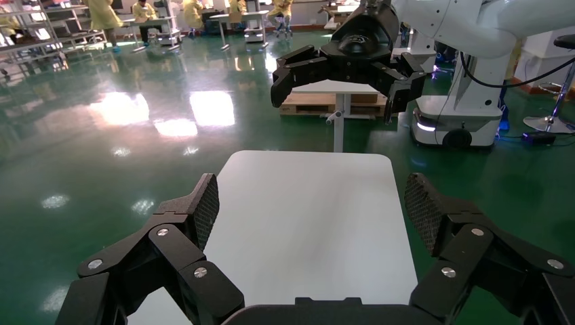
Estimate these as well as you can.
### Is the surface at column 439, row 170 nearer the camera than the surface at column 222, row 231, or is it the reverse?
surface at column 222, row 231

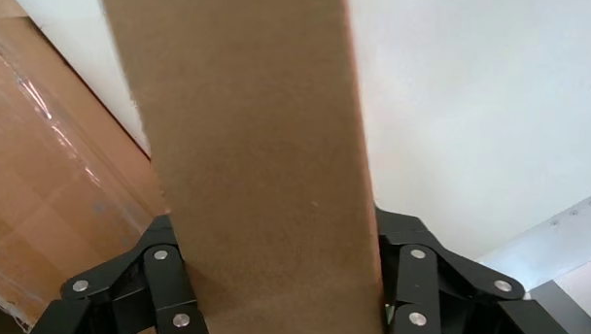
### Is the surface at column 6, row 247 nearer the camera than the surface at column 559, row 100, or is it the reverse?
surface at column 6, row 247

